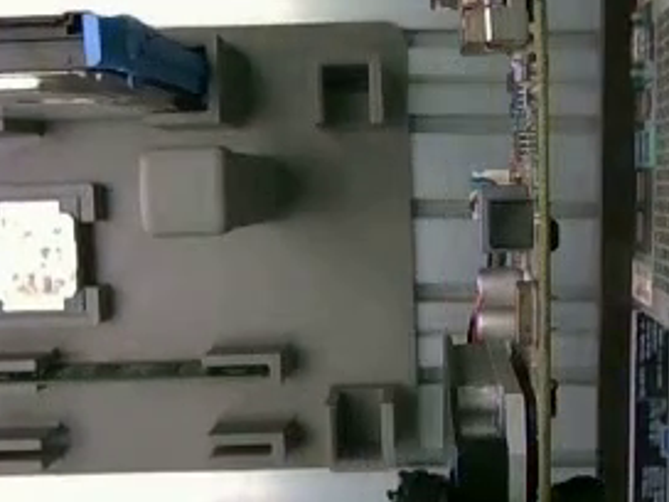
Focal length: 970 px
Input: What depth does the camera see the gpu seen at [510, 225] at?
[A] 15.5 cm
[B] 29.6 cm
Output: [A]
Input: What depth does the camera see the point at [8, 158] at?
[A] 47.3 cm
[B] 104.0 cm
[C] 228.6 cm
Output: [A]
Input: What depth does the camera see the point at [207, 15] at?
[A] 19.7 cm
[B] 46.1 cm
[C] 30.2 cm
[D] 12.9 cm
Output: [B]
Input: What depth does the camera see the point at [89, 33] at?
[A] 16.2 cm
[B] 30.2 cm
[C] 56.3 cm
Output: [B]
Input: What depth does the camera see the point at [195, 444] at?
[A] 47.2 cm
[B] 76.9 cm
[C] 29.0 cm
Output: [A]
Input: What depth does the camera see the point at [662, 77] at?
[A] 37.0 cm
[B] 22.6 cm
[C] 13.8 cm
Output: [A]
